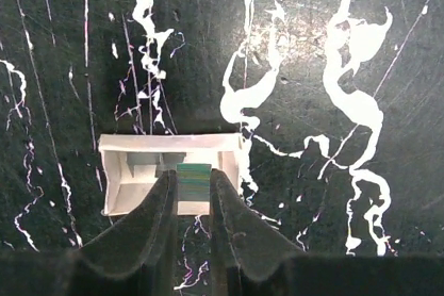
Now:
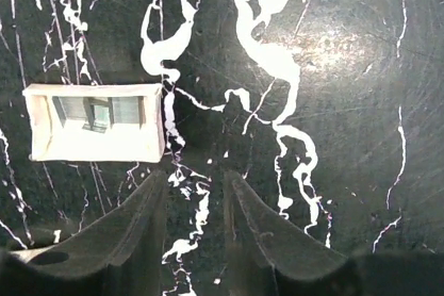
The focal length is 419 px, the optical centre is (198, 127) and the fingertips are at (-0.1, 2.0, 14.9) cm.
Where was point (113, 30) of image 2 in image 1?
[193, 78]
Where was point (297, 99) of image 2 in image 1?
[377, 144]
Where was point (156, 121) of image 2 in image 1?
[233, 171]
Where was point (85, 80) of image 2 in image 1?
[159, 128]
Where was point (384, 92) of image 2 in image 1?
out of view
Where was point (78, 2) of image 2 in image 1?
[157, 50]
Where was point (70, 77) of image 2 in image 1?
[143, 125]
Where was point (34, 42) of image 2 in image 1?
[107, 90]
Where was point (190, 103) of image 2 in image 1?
[267, 150]
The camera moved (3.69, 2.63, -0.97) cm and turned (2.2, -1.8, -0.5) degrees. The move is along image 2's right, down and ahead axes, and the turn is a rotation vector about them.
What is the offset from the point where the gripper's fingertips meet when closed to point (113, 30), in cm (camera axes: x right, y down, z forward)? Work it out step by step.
Match in image 1: (193, 78)
Lens distortion: small
Without the rotation = (193, 78) rotated by (-2.2, 1.8, 0.5) degrees = (207, 94)
Parallax in x = 207 - 113 = 94 px
Pixels from centre = 207 - 198 = 9 px
Depth = (focal length * move right - pixels from centre * move ahead) / parallax = (419 * 3.69 - 9 * (-0.97)) / 94 = (1546.11 - (-8.73)) / 94 = 1554.84 / 94 = 16.5 cm
Right of the camera = (x - centre x) * depth / focal length = (113 - 198) * 16.5 / 419 = -3.3 cm
Down from the camera = (y - centre y) * depth / focal length = (30 - 127) * 16.5 / 419 = -3.8 cm
From the fingertips = (right, down, depth) - fingertips = (-3.3, -3.8, 16.5) - (-0.1, 2.0, 14.9) = (-3.2, -5.8, 1.6) cm
Would closing now pinch that exact spot? no
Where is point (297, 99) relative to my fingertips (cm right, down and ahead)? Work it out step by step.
Match in image 1: (377, 144)
Lens distortion: small
Without the rotation = (377, 144) rotated by (-2.2, 1.8, 0.5) degrees = (393, 162)
Parallax in x = 393 - 297 = 96 px
Pixels from centre = 393 - 198 = 195 px
Depth = (focal length * move right - pixels from centre * move ahead) / parallax = (419 * 3.69 - 195 * (-0.97)) / 96 = (1546.11 - (-189.15)) / 96 = 1735.26 / 96 = 18.1 cm
Right of the camera = (x - centre x) * depth / focal length = (297 - 198) * 18.1 / 419 = 4.3 cm
Down from the camera = (y - centre y) * depth / focal length = (99 - 127) * 18.1 / 419 = -1.2 cm
From the fingertips = (right, down, depth) - fingertips = (4.3, -1.2, 18.1) - (-0.1, 2.0, 14.9) = (4.4, -3.2, 3.2) cm
Would closing now pinch that exact spot? no
